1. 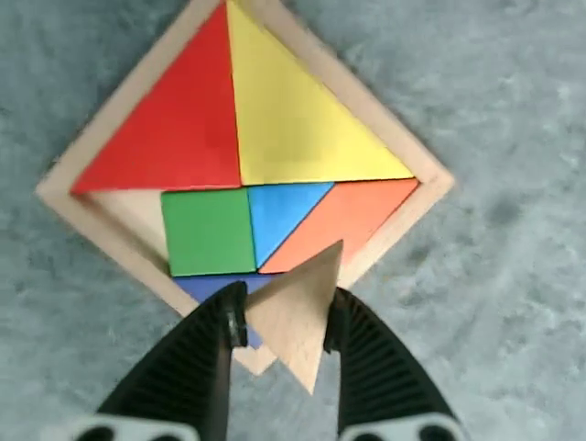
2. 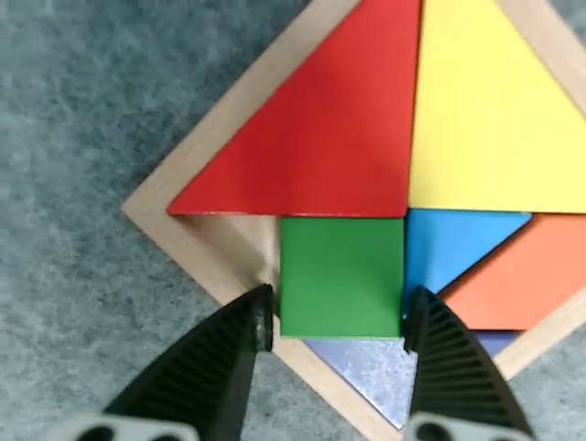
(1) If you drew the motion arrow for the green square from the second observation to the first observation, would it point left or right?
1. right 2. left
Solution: 2. left
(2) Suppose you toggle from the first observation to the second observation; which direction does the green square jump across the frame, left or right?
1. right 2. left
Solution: 1. right
